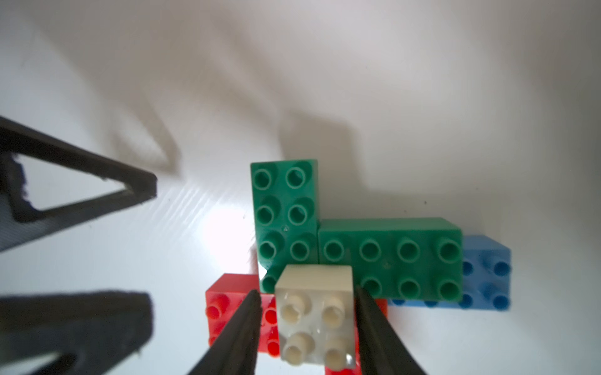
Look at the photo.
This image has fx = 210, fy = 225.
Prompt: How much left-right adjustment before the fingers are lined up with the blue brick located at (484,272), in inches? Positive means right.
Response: 3.7

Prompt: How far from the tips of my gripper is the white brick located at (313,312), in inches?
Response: 0.6

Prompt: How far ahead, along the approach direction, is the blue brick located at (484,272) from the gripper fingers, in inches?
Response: 0.6

